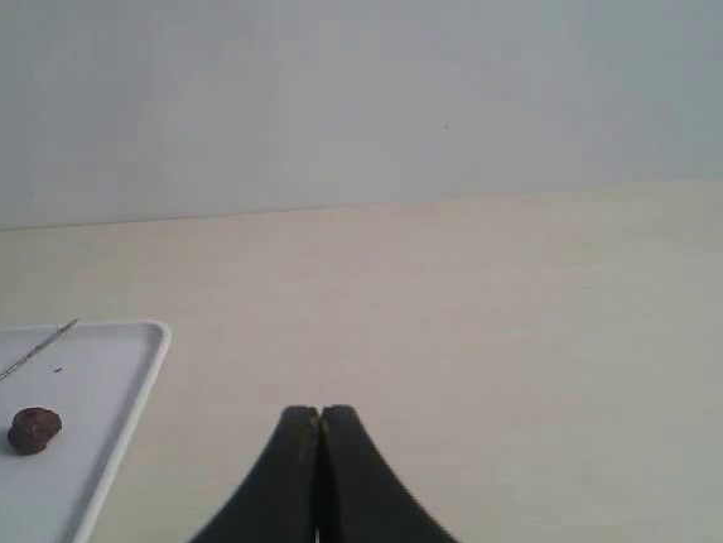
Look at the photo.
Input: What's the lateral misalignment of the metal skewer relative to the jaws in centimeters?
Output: 22.5 centimetres to the left
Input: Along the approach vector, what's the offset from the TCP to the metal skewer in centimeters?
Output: around 32.9 centimetres
